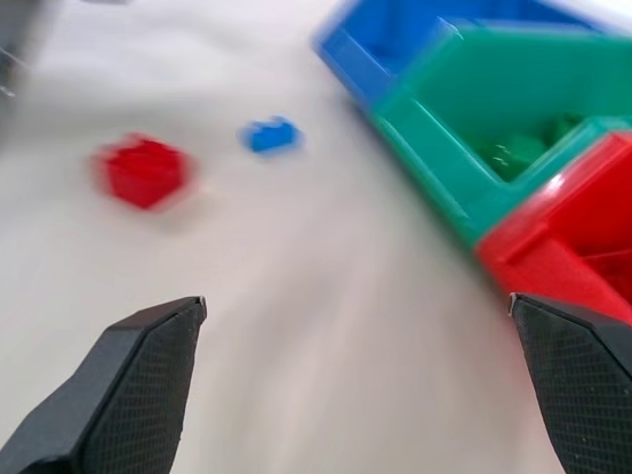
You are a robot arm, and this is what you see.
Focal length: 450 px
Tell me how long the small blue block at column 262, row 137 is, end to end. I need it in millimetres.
32 millimetres
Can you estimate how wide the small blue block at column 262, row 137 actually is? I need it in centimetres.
1.6 centimetres
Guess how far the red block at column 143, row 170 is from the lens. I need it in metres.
0.210 metres
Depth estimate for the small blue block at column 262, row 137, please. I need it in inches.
10.5 inches
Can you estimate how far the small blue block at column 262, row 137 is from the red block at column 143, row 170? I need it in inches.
3.1 inches
